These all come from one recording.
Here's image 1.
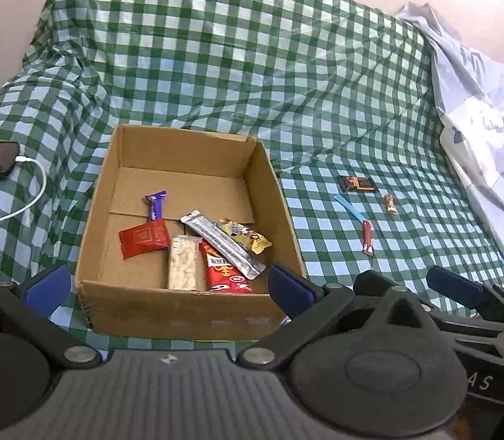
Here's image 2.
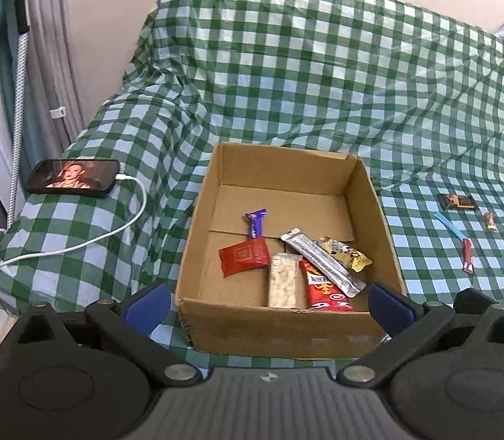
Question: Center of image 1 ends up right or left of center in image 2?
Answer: right

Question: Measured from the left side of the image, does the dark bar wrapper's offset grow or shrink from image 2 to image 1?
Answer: shrink

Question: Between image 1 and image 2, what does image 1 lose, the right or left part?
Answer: left

